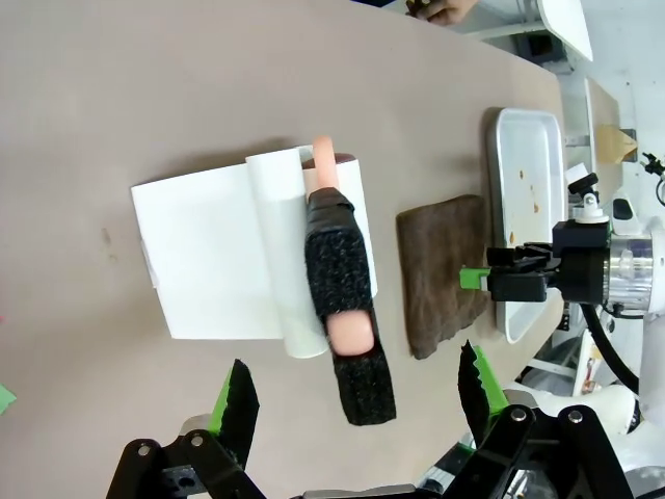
Give me the depth of the spot at pixel (x=118, y=208). (in cm) Round it. 20 centimeters.
Which is further off, the spot at pixel (x=395, y=482) or the spot at pixel (x=486, y=410)? The spot at pixel (x=395, y=482) is the farther one.
please estimate depth for the spot at pixel (x=407, y=168)
(in cm) Round it. The camera is 37 centimeters from the spot at pixel (x=407, y=168).
Which has the larger distance to the camera, the spot at pixel (x=293, y=331) or the spot at pixel (x=604, y=42)? The spot at pixel (x=604, y=42) is deeper.
Tell me the distance from the camera to the spot at pixel (x=530, y=422). (in cm) Round it. Roughly 9 centimeters.
